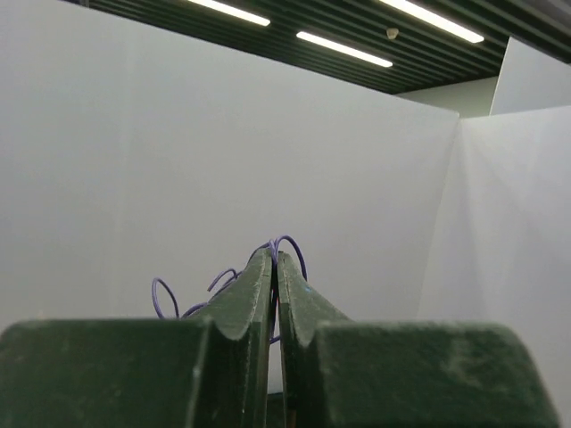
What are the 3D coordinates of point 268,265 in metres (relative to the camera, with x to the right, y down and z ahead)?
(-0.004, 0.017, 0.122)

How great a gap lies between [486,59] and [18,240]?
420.1cm

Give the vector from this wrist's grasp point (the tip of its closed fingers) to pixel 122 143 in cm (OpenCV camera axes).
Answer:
(-27.6, -15.0, 47.0)

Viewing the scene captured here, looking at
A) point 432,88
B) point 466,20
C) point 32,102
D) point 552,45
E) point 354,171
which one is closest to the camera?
point 32,102

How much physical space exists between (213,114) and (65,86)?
0.25m

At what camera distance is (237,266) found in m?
0.75

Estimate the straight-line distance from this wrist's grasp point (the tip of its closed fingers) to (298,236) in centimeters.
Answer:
65.4

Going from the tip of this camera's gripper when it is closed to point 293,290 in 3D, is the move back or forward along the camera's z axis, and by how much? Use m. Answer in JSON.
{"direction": "back", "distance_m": 0.051}

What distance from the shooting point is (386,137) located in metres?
0.86

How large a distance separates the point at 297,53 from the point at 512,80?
10.340ft

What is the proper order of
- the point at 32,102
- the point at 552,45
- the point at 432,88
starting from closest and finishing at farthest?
1. the point at 32,102
2. the point at 552,45
3. the point at 432,88

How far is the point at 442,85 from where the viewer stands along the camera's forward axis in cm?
406.7

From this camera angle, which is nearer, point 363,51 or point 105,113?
point 105,113

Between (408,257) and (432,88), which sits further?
(432,88)

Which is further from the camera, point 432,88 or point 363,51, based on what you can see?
point 432,88

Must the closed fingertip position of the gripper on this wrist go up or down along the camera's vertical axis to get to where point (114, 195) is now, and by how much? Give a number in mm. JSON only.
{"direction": "up", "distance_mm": 57}

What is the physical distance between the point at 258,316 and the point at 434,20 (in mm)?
3395

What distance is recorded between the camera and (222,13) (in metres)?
3.23

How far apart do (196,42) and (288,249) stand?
0.46 m

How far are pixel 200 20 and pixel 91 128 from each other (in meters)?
3.35

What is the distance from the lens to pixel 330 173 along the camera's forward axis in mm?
810

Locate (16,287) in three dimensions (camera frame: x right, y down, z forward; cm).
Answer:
(-44.5, 12.0, 58.8)

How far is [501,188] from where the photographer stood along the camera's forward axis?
2.618 feet

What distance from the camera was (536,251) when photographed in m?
0.71

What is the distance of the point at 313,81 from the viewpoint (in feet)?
2.47

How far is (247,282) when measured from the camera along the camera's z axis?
0.10 metres

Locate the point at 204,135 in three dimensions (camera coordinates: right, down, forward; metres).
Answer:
(-0.143, -0.158, 0.678)
